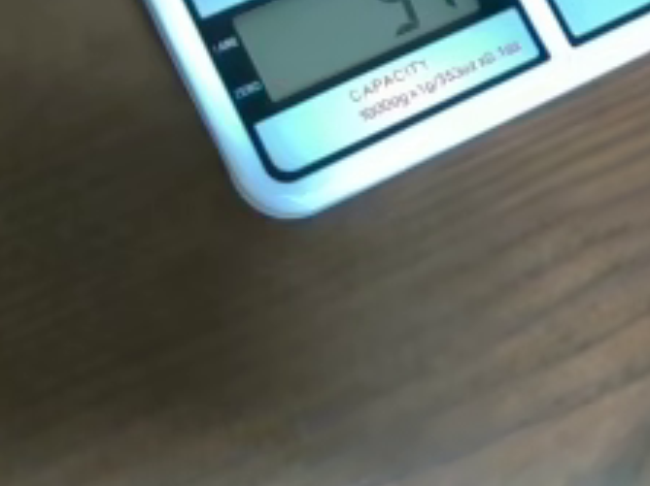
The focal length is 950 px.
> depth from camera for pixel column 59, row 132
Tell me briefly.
About 20.4 cm from the camera.
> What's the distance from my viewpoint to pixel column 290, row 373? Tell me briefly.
Looks like 20.0 cm.
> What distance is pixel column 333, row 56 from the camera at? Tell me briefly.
Maybe 19.7 cm.
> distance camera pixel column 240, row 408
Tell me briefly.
Depth: 19.7 cm.
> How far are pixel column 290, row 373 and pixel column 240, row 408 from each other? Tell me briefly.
approx 1.2 cm
